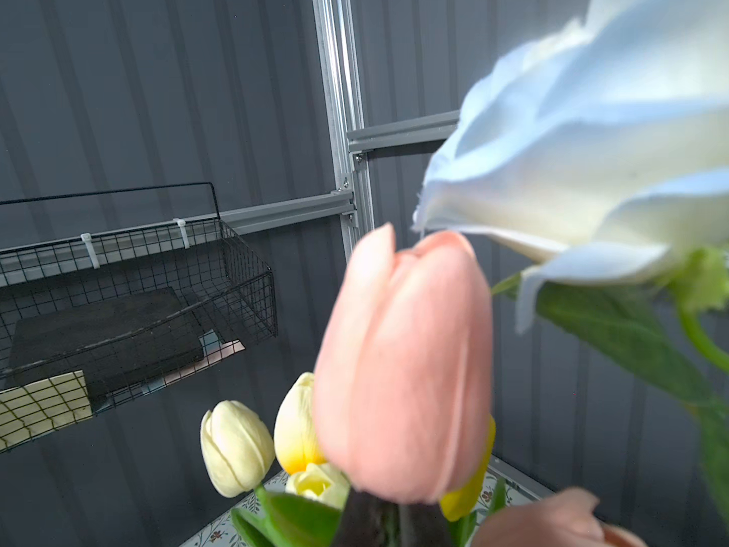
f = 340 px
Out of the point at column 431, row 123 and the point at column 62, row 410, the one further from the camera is the point at column 431, row 123.
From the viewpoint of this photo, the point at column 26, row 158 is 0.371 m away.
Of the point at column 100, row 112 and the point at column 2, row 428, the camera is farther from the point at column 100, row 112.
